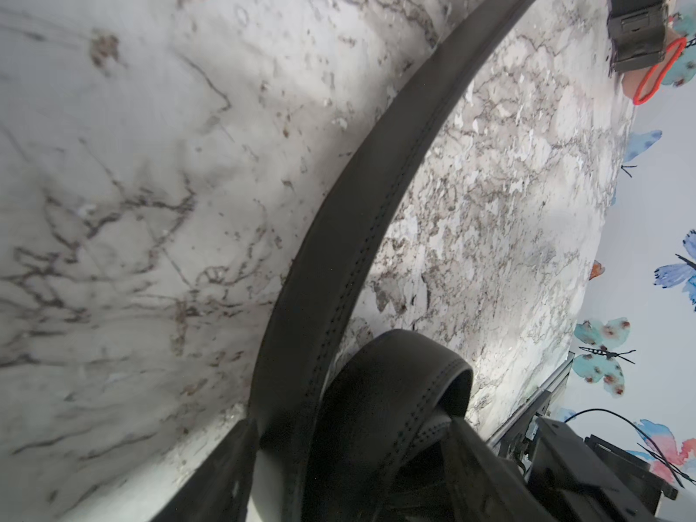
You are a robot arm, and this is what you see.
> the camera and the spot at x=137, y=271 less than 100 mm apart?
yes
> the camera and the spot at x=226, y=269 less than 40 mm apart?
no
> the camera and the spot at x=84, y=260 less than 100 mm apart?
yes
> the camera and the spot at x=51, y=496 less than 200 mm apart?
yes
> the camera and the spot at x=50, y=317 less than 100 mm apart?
yes
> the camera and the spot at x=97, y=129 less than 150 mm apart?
yes
